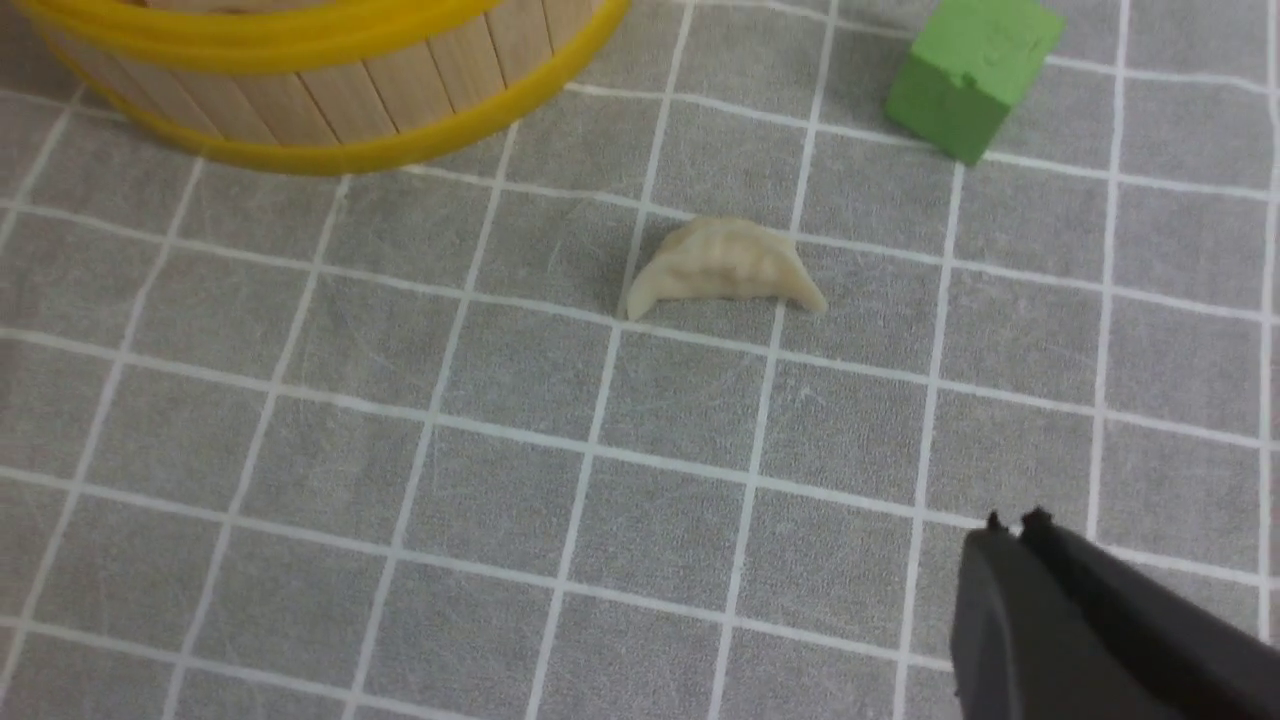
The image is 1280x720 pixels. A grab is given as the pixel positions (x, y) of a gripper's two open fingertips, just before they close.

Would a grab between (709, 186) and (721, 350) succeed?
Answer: Yes

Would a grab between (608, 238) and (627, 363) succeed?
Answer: No

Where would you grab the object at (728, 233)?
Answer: [[720, 204], [726, 329]]

